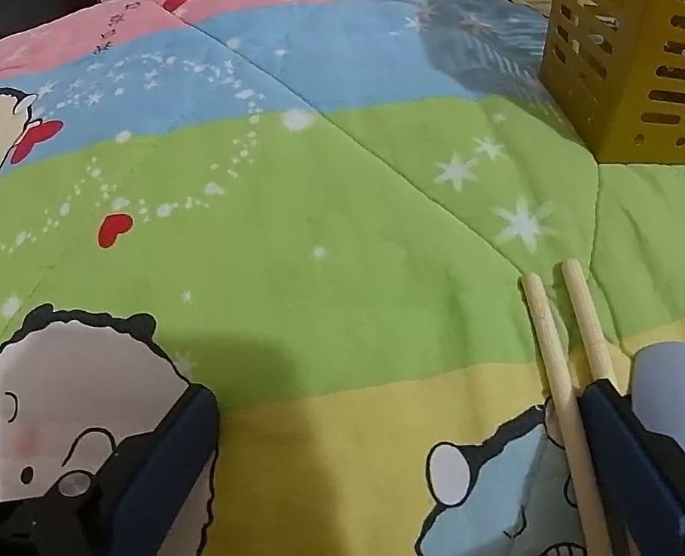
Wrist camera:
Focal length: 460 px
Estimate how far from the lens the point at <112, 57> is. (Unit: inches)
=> Maybe 9.3 in.
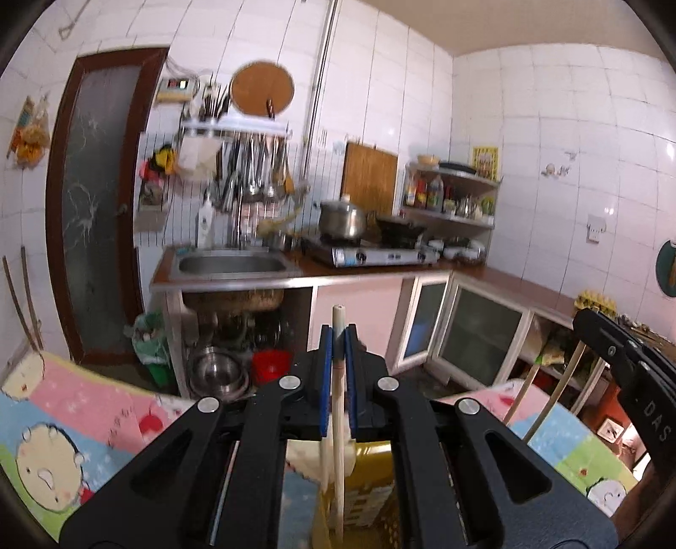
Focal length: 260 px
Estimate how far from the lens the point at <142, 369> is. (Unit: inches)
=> Maybe 43.8 in.
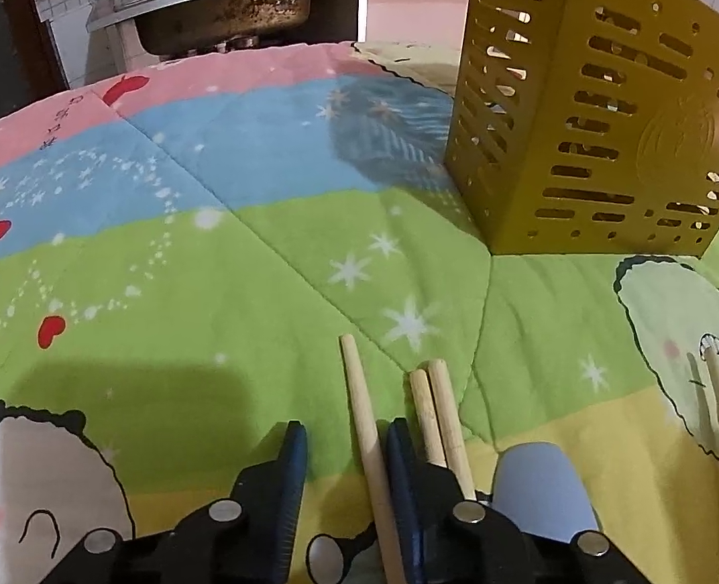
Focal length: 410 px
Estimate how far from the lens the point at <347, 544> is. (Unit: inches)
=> Maybe 3.9 in.
